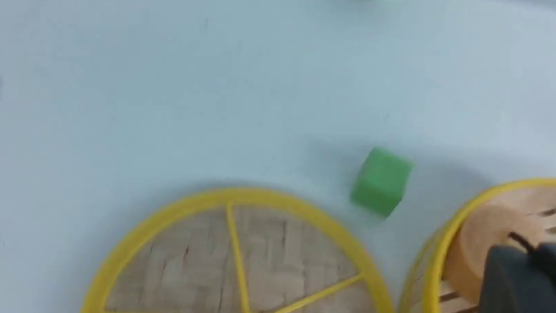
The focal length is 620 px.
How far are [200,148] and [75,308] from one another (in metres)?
0.154

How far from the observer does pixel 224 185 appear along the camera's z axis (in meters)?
0.499

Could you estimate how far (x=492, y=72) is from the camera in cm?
60.4

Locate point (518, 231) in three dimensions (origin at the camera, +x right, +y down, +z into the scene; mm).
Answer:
(172, 53, 445)

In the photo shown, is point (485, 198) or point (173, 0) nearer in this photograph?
point (485, 198)

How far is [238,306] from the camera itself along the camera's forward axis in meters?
0.420

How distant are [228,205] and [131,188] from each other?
3.17 inches

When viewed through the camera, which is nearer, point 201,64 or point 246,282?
point 246,282

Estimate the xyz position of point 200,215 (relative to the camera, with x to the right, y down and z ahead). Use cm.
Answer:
(-5.7, 4.3, 45.8)

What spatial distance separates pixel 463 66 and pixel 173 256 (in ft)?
1.121

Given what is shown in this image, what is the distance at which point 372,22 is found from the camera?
1.984ft

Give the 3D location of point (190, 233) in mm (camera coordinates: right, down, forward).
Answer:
(-63, 56, 448)

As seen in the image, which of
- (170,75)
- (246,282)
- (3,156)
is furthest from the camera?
(170,75)

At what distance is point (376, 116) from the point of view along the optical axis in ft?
1.824

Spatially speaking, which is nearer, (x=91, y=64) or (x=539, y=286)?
(x=539, y=286)

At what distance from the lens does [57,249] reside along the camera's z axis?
45.7 cm

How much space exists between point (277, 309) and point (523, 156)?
28.3 cm

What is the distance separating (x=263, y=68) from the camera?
0.558 m

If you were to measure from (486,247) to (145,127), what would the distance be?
0.281m

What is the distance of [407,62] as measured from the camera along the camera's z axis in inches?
23.26

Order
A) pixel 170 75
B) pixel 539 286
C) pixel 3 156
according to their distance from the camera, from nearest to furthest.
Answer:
pixel 539 286 → pixel 3 156 → pixel 170 75

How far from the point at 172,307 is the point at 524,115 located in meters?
0.375

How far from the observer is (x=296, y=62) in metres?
0.567
